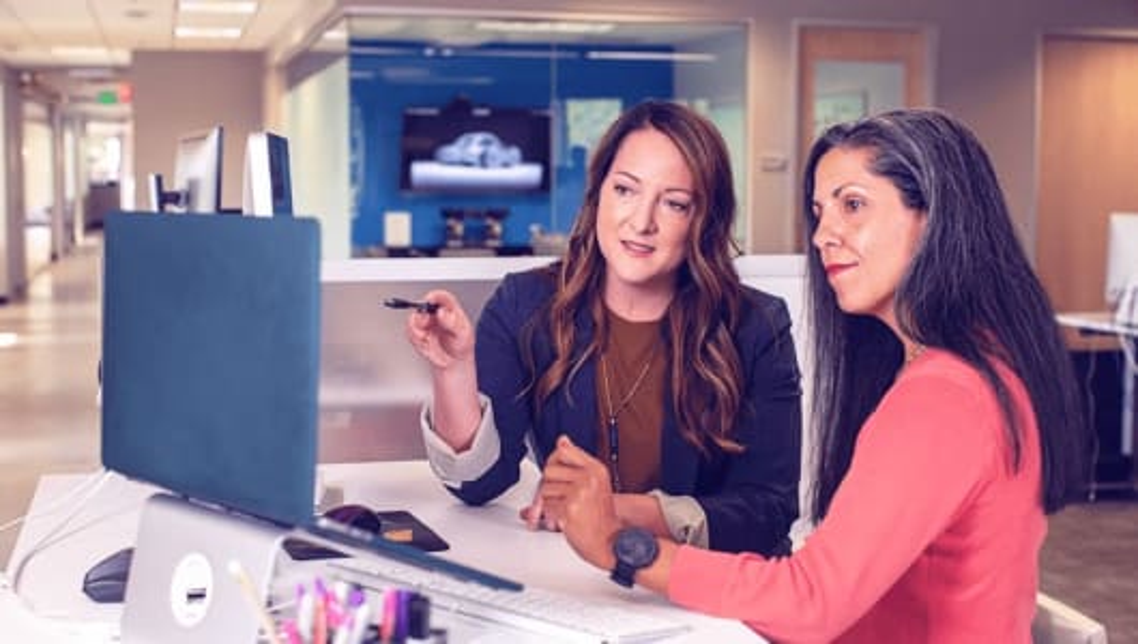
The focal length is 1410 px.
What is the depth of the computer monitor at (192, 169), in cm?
272.0
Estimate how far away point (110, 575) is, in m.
1.76
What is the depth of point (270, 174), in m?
2.15
